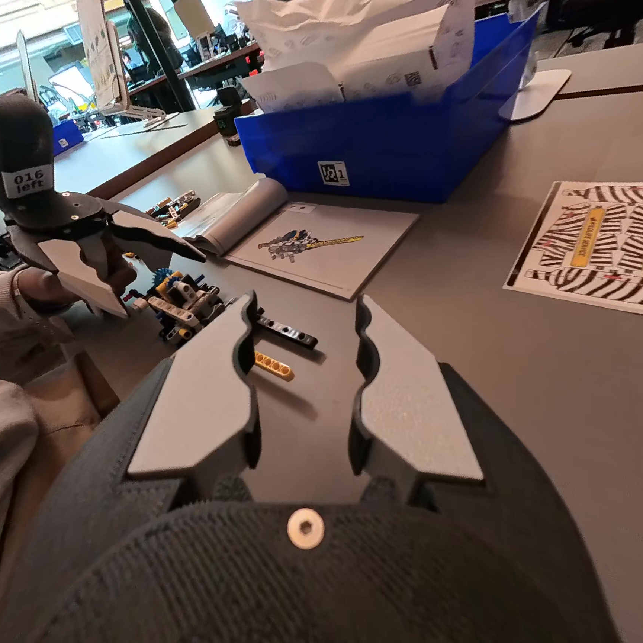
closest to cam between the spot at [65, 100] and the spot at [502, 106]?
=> Should be the spot at [502, 106].
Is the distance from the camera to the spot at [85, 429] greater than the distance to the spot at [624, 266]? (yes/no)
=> yes
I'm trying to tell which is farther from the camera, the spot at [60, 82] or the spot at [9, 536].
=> That's the spot at [60, 82].
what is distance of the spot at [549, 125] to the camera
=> 354 mm or so.
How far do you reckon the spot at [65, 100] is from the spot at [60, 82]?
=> Estimated: 269 mm.
